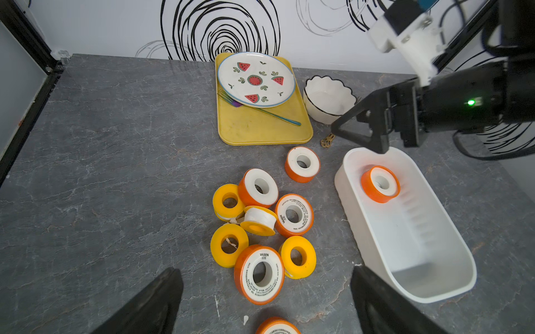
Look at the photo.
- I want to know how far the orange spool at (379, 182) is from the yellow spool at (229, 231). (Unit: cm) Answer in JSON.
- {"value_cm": 33.3}
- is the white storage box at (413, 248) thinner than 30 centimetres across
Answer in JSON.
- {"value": true}
